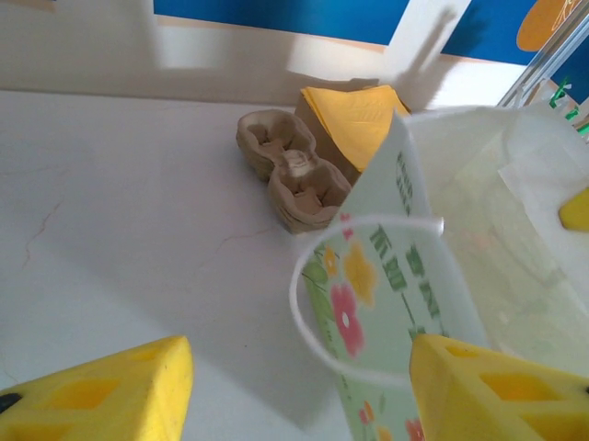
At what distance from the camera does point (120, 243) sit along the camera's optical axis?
436mm

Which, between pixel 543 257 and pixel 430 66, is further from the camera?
pixel 430 66

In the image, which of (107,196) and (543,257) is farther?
(107,196)

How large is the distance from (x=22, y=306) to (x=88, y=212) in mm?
130

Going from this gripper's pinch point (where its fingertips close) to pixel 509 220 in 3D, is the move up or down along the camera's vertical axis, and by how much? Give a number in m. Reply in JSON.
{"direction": "up", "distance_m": 0.035}

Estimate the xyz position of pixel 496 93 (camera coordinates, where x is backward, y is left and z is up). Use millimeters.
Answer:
(-865, -486, 307)

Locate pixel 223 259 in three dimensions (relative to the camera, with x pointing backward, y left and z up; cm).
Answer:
(-45.9, 9.1, -5.0)

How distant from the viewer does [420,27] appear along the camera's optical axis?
0.668 metres

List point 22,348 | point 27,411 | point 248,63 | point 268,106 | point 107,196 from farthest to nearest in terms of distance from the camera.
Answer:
point 268,106 > point 248,63 > point 107,196 > point 22,348 > point 27,411

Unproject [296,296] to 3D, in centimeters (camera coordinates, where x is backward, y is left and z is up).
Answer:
(-45.3, -0.2, -9.6)

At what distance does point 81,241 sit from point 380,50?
60.2 centimetres

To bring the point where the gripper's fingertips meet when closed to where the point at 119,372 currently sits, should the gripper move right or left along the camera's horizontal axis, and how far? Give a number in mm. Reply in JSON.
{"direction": "left", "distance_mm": 37}

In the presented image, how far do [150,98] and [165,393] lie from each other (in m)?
0.654

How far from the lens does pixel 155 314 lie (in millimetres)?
396

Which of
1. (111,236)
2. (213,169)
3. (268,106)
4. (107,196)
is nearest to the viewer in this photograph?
(111,236)

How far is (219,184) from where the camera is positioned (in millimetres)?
532

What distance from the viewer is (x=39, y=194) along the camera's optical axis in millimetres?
447

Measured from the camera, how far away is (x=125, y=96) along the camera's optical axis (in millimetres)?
622

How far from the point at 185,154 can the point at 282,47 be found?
260 millimetres

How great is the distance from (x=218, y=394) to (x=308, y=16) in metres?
0.575

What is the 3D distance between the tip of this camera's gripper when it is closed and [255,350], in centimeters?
32.9

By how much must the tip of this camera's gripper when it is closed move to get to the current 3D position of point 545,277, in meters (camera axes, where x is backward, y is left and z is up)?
(-0.146, -0.166, -0.004)

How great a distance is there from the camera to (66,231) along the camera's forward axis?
0.427 metres

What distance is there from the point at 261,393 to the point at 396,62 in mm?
648

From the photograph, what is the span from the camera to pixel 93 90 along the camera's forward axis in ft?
1.962

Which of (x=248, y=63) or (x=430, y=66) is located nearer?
(x=248, y=63)

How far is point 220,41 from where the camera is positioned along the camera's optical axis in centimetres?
59.2
